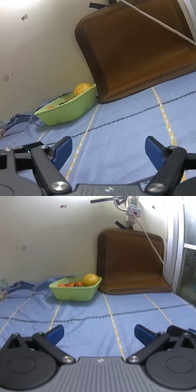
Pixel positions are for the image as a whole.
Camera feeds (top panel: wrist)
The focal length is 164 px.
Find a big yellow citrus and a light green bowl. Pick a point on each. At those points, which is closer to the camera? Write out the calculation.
Big yellow citrus: pixel (82, 88), depth ≈ 47.4 cm
Light green bowl: pixel (67, 113), depth ≈ 40.2 cm
Comparison: 40.2 < 47.4
Closer: light green bowl
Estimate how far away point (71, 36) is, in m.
0.481
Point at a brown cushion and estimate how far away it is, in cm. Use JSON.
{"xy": [138, 47], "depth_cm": 46.1}
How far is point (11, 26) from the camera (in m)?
0.472
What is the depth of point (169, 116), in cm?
28.4
